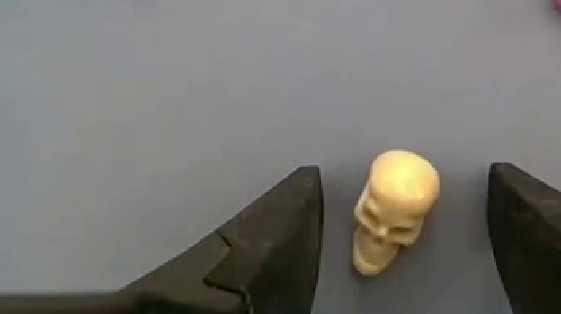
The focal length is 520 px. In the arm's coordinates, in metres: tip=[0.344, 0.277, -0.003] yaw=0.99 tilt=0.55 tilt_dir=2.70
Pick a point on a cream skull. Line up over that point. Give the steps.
Cream skull: at (393, 206)
Spot straight below the gripper: (409, 192)
Offset right in the image ≈ -0.003 m
Offset up in the image ≈ -0.003 m
Image right, in the arm's axes = (cos(yaw), sin(yaw)) = (cos(0.99), sin(0.99)) = (0.549, 0.836)
Image up, in the arm's axes = (-sin(yaw), cos(yaw)) = (-0.836, 0.549)
Move = offset right × image right + offset up × image up = -0.003 × (0.549, 0.836) + (-0.003) × (-0.836, 0.549) = (0.001, -0.004) m
New position = tip + move = (0.344, 0.277) + (0.001, -0.004) = (0.345, 0.273) m
Distance to move = √(0.001² + (-0.004)²) = 0.004 m
Lined up already (within 0.02 m)? 0.004 < 0.02, so yes
